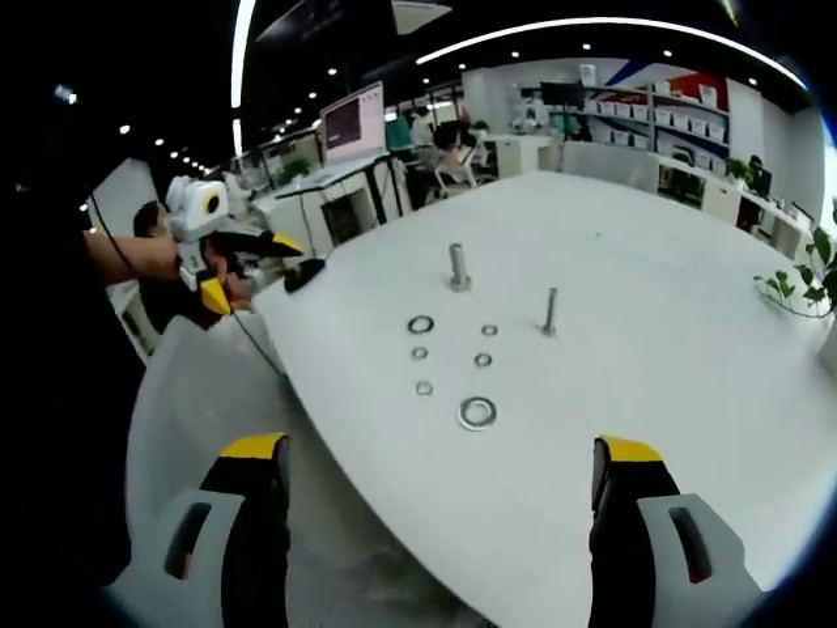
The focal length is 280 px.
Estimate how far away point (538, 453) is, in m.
0.198
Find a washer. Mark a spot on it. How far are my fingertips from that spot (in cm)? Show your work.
Where the fingertips would meet: pixel (435, 447), depth ~ 12.5 cm
Washer: pixel (475, 402), depth ~ 25.0 cm
Forward = object depth - fingertip depth = 25.0 - 12.5 = 12.5 cm
Right of the fingertips ~ 4.1 cm
Down from the fingertips ~ 1.5 cm
Straight-line distance = sqrt(forward**2 + right**2 + down**2) = sqrt(12.5**2 + 4.1**2 + 1.5**2) = 13.2 cm
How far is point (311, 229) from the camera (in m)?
2.043
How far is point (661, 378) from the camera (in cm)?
21.3
